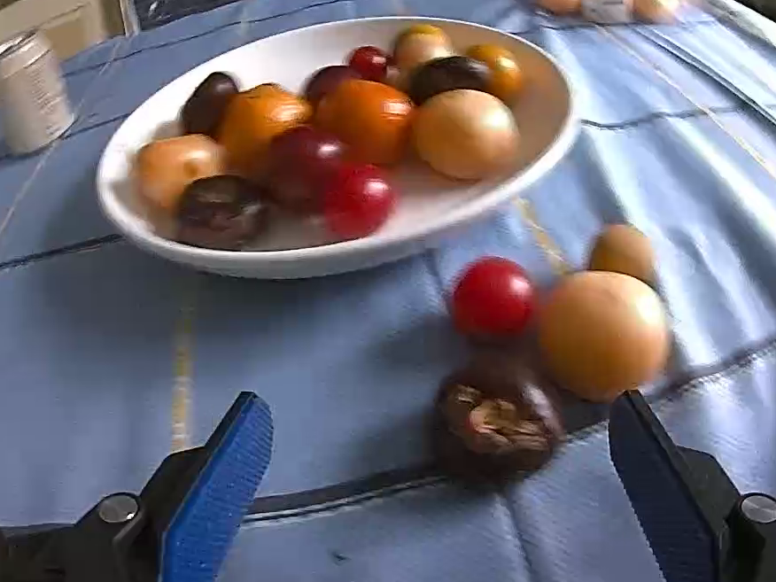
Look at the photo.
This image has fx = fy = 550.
Question: If the white bowl at pixel (264, 258) were picked up and set down at the dark brown fruit at pixel (500, 426), which way would it have moved across the image: left or right?
Answer: right

Question: In camera terms, the target is the red fruit at pixel (495, 298): what left/right, up/down and forward/back move should the white bowl at pixel (264, 258) make to get there? I need it in cm.
Answer: 7.9 centimetres right / 1.3 centimetres down / 0.0 centimetres forward

Question: With the gripper fingers opening to 1 centimetre, is the red fruit at pixel (495, 298) too wide to fit between them?
Answer: yes

Question: As seen in the frame, should the dark brown fruit at pixel (500, 426) be carried up or down to reach the white bowl at pixel (264, 258)?
Answer: up

Question: Does the dark brown fruit at pixel (500, 426) exceed the width that fits between gripper fingers opened to 2 centimetres?
Answer: yes

